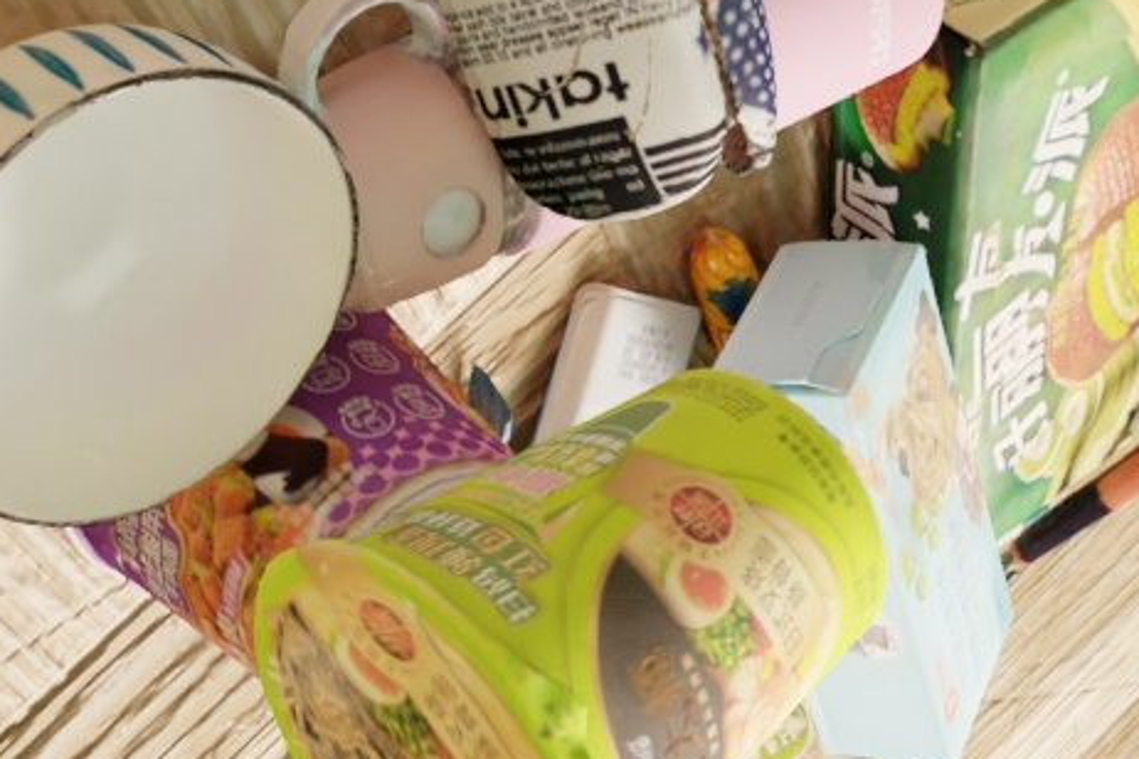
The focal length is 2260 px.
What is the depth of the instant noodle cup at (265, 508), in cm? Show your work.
Opposite edges: (155, 600), (440, 368)
True size ~ 9.7 cm
Size in pixels = sqrt((440 - 155)**2 + (600 - 368)**2) = 367 px
Distance from the camera = focal length * true size / size in pixels = 2260 * 9.7 / 367 = 59.7 cm
